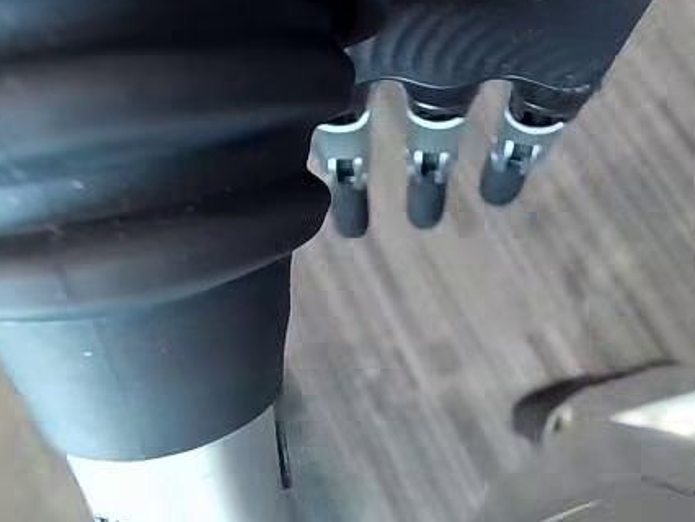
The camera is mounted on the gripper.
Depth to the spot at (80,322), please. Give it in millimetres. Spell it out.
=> fifty-nine millimetres
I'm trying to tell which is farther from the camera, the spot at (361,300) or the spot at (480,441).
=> the spot at (361,300)
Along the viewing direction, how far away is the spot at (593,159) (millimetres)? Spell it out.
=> five hundred sixty-two millimetres
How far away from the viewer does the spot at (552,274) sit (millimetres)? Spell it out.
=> five hundred fifty millimetres
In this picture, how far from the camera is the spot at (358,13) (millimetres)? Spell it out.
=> sixty-four millimetres
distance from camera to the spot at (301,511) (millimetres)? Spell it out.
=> five hundred eighty-nine millimetres
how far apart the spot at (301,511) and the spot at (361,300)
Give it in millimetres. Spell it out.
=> two hundred seventy-four millimetres
